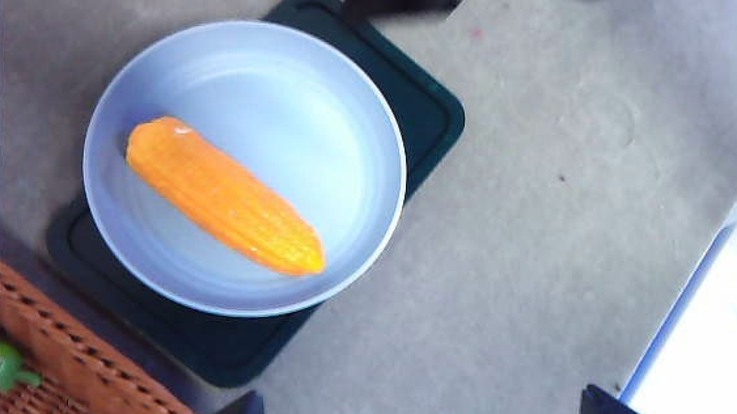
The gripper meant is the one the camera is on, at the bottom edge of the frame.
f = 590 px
How should I move, left or right, to get my gripper in line with the wicker basket seen at (62,393)?
(a) right (b) left
-> (b)
What is the projected distance from the fingertips to the yellow-orange corn seen at (225,197) along the approach direction?
(a) 25.4 cm (b) 39.0 cm
-> (a)
How far am I from the flat black tray seen at (428,104), measured at the fingertips?
(a) 5.7 cm (b) 19.7 cm (c) 10.6 cm (d) 36.6 cm
-> (d)
teleop check: sideways distance from claw to the light-blue plate seen at (325,104)?
(a) 7.5 cm left (b) 7.5 cm right
-> (a)
On which side, left or right, of the fingers is the yellow-orange corn seen at (225,197)?
(a) left (b) right
-> (a)
Along the gripper's forward direction, how far do the fingertips have left to the wicker basket seen at (62,393)?
(a) 20.2 cm (b) 58.1 cm (c) 34.3 cm (d) 11.9 cm
-> (a)
What is the projected distance from the fingertips to the light-blue plate seen at (325,104) along the approach direction?
(a) 121.5 cm (b) 34.7 cm (c) 64.9 cm (d) 18.5 cm
-> (b)
